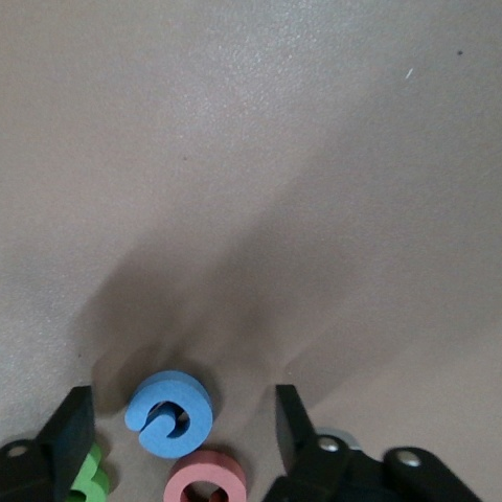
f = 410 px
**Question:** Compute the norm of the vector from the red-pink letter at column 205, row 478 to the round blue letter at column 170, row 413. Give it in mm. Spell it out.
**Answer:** Thirty millimetres

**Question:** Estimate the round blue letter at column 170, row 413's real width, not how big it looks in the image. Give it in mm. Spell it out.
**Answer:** Thirty-three millimetres

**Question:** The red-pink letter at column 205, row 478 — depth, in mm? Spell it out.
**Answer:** One hundred fifty-eight millimetres

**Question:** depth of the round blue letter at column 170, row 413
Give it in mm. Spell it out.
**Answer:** One hundred fifty-six millimetres

